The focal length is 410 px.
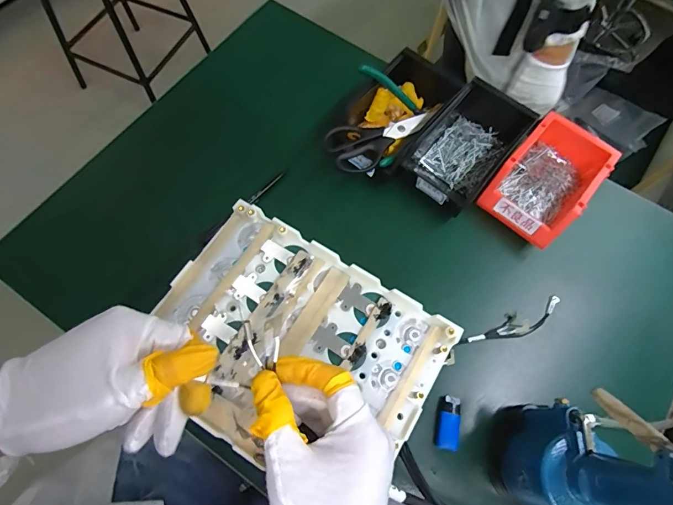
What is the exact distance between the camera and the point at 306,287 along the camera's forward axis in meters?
0.360

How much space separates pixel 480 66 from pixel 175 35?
1.539 meters

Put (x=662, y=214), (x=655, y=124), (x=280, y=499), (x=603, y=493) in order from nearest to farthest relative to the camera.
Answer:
1. (x=280, y=499)
2. (x=603, y=493)
3. (x=662, y=214)
4. (x=655, y=124)

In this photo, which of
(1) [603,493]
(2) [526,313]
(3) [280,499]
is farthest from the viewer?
(2) [526,313]

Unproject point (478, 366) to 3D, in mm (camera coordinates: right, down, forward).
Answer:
(175, 141, 501)

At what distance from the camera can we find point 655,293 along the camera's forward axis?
0.535 m

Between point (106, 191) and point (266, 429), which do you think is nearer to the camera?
point (266, 429)

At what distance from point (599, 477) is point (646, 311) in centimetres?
31.0

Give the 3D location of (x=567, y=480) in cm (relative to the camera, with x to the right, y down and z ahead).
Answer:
(19.5, 19.3, 34.2)

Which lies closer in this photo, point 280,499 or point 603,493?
point 280,499

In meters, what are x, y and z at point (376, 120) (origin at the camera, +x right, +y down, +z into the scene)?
(0.060, -0.196, 0.602)

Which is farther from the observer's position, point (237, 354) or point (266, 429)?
point (237, 354)

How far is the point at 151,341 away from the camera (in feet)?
0.824

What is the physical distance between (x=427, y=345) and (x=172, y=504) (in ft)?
1.052

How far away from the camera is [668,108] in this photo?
1.532 m

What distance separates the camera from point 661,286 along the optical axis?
0.538 meters

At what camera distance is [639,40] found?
6.239ft

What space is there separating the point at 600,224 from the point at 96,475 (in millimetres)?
710

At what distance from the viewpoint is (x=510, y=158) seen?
20.45 inches

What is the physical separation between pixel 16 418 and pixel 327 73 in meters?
0.598

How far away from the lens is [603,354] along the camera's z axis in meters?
0.509

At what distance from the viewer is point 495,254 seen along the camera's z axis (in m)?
0.553

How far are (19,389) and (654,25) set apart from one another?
2.508 metres
